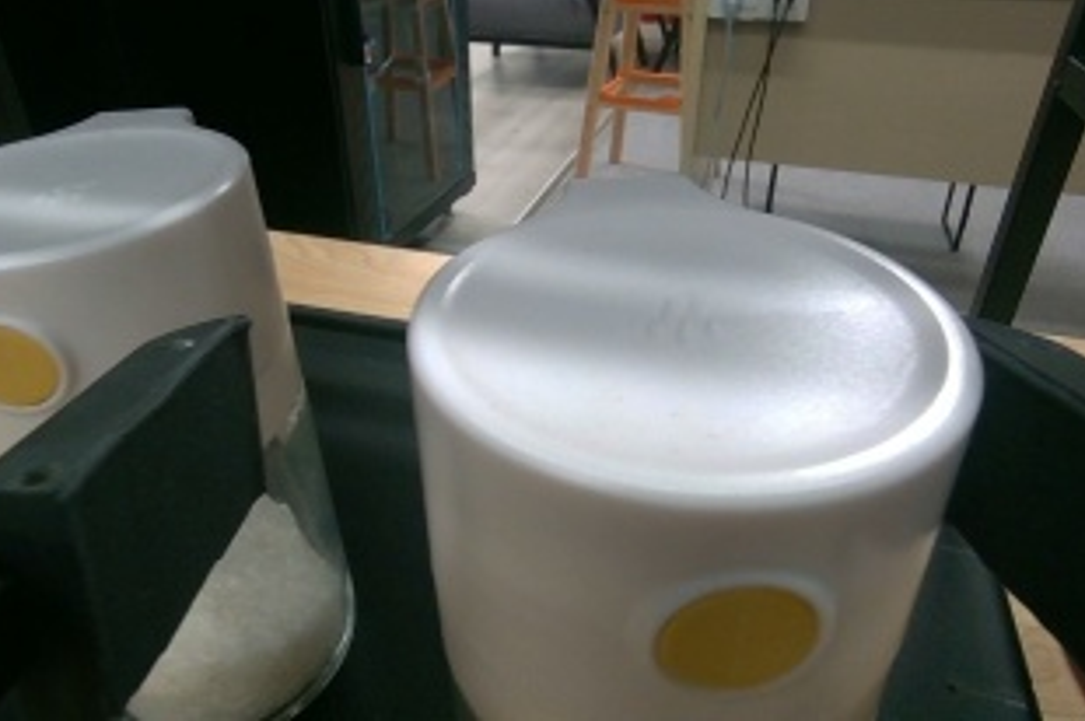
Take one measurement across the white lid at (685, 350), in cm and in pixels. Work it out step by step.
True span ≈ 5.6 cm
Endpoints: (448, 264), (951, 448)
Span in pixels = √((951 - 448)² + (448 - 264)²) = 536 px
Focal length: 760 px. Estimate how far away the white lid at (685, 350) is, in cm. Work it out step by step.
Depth = focal length × true span / span in pixels = 760 × 5.6 / 536 = 7.9 cm
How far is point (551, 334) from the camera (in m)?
0.080
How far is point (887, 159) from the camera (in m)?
1.393
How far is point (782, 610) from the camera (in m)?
0.064
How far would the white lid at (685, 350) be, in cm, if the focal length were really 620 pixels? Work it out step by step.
Depth = focal length × true span / span in pixels = 620 × 5.6 / 536 = 6.5 cm
